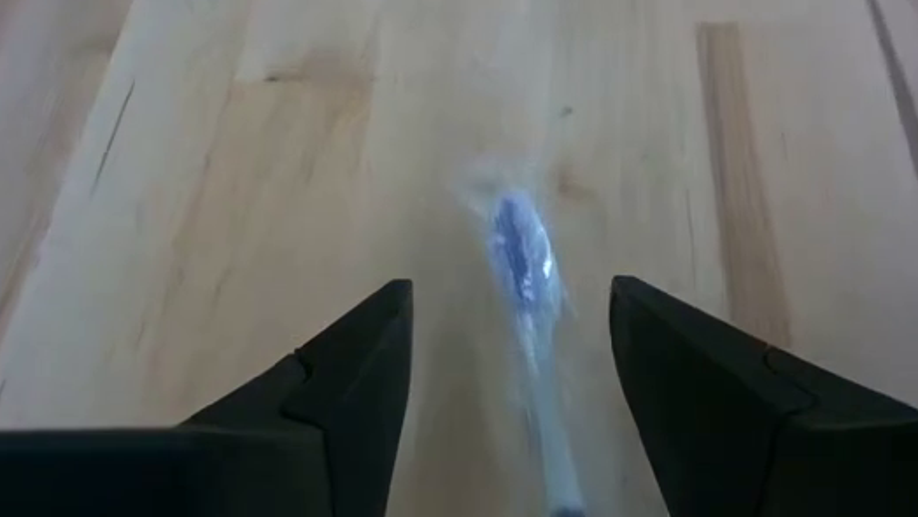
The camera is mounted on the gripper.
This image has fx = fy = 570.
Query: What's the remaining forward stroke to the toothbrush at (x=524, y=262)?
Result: roughly 0.025 metres
